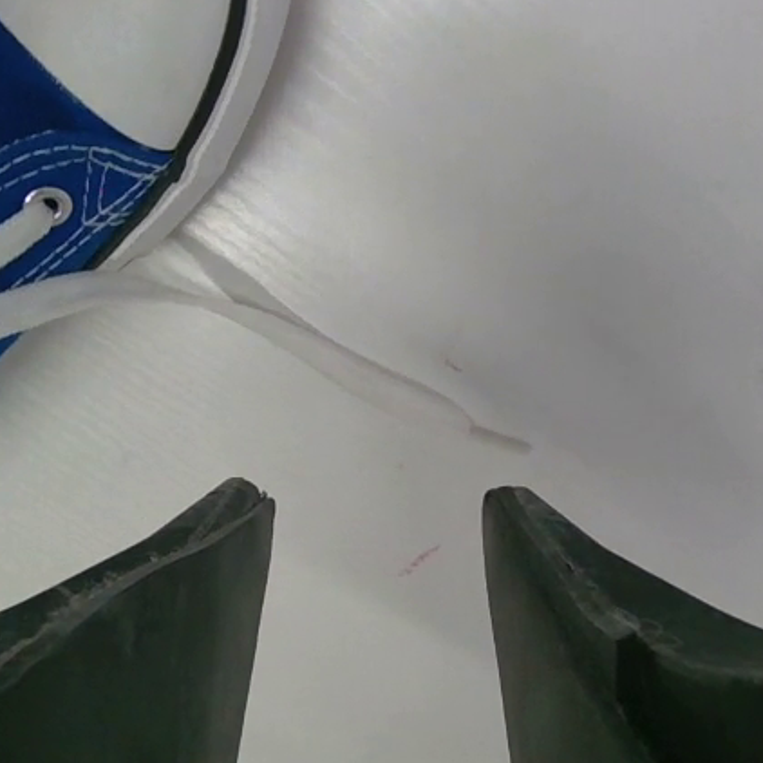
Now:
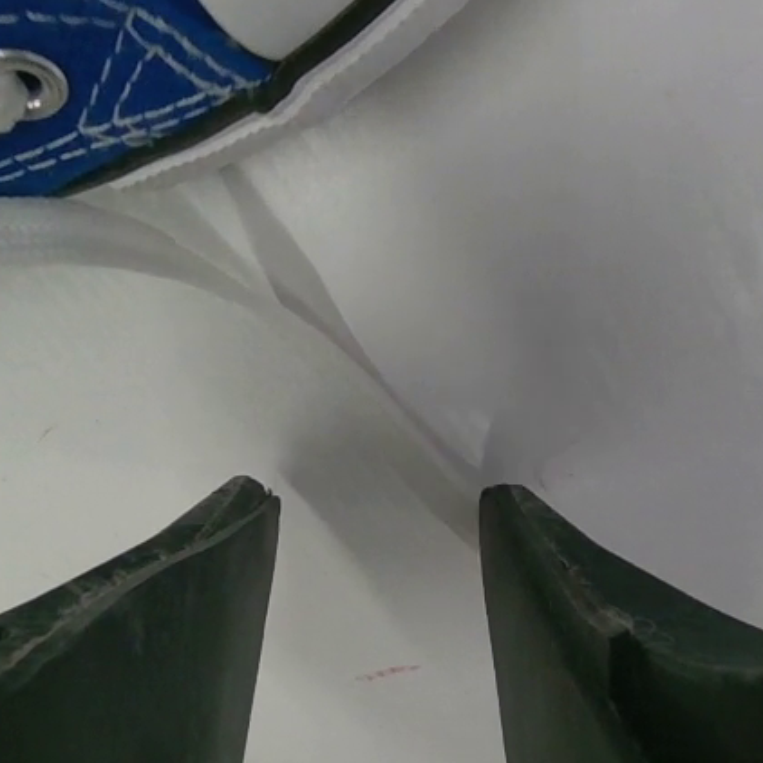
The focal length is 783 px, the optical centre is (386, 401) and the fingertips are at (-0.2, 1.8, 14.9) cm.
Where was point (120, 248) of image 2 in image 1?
[128, 291]
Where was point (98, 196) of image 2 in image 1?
[108, 264]
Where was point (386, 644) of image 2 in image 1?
[418, 530]
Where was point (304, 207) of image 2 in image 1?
[232, 243]
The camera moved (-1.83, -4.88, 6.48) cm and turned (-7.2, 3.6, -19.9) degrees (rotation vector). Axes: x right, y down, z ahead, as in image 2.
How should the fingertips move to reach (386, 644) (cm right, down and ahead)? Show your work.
Same point in image 1: (418, 530)
Lens distortion: small
Corrected for the turn = (418, 530) rotated by (7.2, -3.6, 19.9) degrees = (341, 427)
Disparity in y = 427 - 644 = -217 px
Pixels from centre = 427 - 401 = 26 px
Depth = (focal length * move down - pixels from centre * move ahead) / disparity = (783 * (-4.88) - 26 * 6.48) / (-217) = (-3821.04 - 168.48) / (-217) = -3989.52 / (-217) = 18.4 cm
Right of the camera = (x - centre x) * depth / focal length = (386 - 386) * 18.4 / 783 = 0.0 cm
Down from the camera = (y - centre y) * depth / focal length = (644 - 401) * 18.4 / 783 = 5.7 cm
Offset = (right, down, depth) - fingertips = (0.0, 5.7, 18.4) - (-0.2, 1.8, 14.9) = (0.2, 3.9, 3.5) cm
Between the fingers? no
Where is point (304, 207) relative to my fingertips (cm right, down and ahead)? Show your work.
Same point in image 1: (232, 243)
Lens distortion: small
Corrected for the turn = (232, 243) rotated by (7.2, -3.6, 19.9) degrees = (258, 82)
Disparity in y = 82 - 207 = -125 px
Pixels from centre = 82 - 401 = -319 px
Depth = (focal length * move down - pixels from centre * move ahead) / disparity = (783 * (-4.88) - (-319) * 6.48) / (-125) = (-3821.04 - (-2067.12)) / (-125) = -1753.92 / (-125) = 14.0 cm
Right of the camera = (x - centre x) * depth / focal length = (304 - 386) * 14.0 / 783 = -1.5 cm
Down from the camera = (y - centre y) * depth / focal length = (207 - 401) * 14.0 / 783 = -3.5 cm
Offset = (right, down, depth) - fingertips = (-1.5, -3.5, 14.0) - (-0.2, 1.8, 14.9) = (-1.3, -5.3, -0.9) cm
Between the fingers? no
